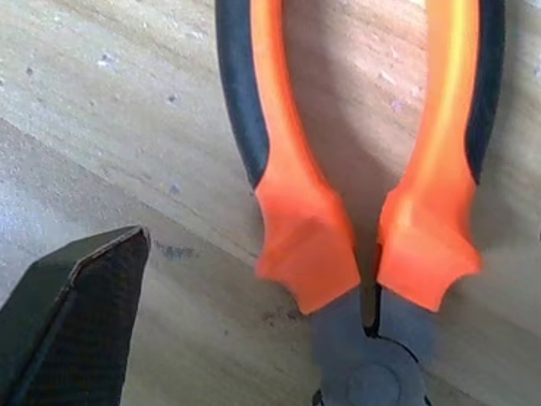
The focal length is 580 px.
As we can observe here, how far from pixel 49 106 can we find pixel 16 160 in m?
0.014

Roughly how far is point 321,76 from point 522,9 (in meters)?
0.042

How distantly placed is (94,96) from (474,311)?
0.297 ft

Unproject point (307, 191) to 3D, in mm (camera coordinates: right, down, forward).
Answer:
(6, -2, 101)

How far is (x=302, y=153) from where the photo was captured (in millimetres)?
101

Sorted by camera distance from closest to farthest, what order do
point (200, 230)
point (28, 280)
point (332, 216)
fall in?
point (28, 280)
point (332, 216)
point (200, 230)

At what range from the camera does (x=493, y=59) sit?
0.098 meters

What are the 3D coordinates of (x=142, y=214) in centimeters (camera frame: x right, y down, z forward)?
(-2.7, 0.2, 12.3)

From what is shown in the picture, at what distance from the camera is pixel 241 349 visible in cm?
12.0

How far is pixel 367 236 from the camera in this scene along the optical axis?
0.376 feet

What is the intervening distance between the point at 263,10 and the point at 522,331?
8.1 cm

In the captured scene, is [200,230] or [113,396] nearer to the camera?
[113,396]

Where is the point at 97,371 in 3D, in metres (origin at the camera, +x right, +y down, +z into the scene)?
(-0.023, 0.022, 0.078)

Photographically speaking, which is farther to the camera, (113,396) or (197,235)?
(197,235)

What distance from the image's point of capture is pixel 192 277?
121mm

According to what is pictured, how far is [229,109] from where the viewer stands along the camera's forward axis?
0.340 ft

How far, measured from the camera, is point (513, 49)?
11.3cm

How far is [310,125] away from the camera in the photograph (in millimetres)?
115

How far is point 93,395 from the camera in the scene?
0.251ft

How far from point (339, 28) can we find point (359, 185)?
3.2 centimetres

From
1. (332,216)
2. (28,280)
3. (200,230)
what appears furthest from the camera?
(200,230)

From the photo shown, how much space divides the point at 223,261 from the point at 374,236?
0.103 ft
